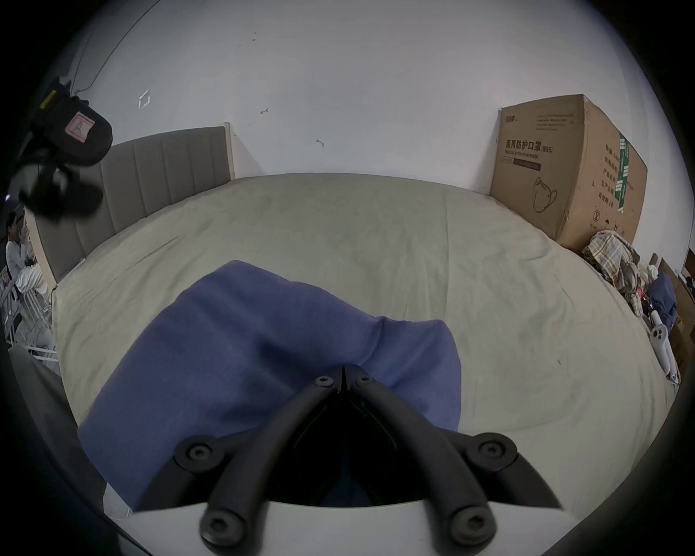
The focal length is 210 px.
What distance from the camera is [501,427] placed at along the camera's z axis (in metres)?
0.09

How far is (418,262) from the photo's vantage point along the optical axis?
0.25 meters

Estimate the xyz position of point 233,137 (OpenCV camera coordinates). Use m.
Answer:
(-0.705, -0.875, 0.950)

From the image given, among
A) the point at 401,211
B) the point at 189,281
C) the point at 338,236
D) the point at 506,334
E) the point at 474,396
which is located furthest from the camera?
the point at 401,211

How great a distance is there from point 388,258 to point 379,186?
0.50m

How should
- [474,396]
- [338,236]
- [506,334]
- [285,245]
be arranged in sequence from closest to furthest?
[474,396]
[506,334]
[285,245]
[338,236]

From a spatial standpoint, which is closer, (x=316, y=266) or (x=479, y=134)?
(x=316, y=266)

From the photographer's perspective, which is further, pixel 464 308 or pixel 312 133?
pixel 312 133

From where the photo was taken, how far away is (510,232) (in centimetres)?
38.6

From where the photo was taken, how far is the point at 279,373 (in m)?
0.11

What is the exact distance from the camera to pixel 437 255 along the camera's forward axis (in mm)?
265

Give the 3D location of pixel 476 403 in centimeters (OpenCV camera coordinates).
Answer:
(8.8, 8.6, 10.6)

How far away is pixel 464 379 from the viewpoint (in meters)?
0.12

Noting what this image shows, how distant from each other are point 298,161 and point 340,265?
103.0 centimetres

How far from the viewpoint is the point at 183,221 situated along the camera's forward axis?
1.331 feet

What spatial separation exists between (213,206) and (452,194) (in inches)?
31.66

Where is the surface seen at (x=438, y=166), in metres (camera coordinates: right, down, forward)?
(0.462, -0.571, 0.886)

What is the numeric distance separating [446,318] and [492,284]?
0.341 ft

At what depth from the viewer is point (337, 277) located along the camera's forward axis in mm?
217

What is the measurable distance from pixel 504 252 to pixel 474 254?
81mm

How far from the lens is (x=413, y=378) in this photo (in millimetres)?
107

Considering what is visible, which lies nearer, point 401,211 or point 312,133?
point 401,211

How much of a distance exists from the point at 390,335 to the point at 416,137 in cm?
106.3
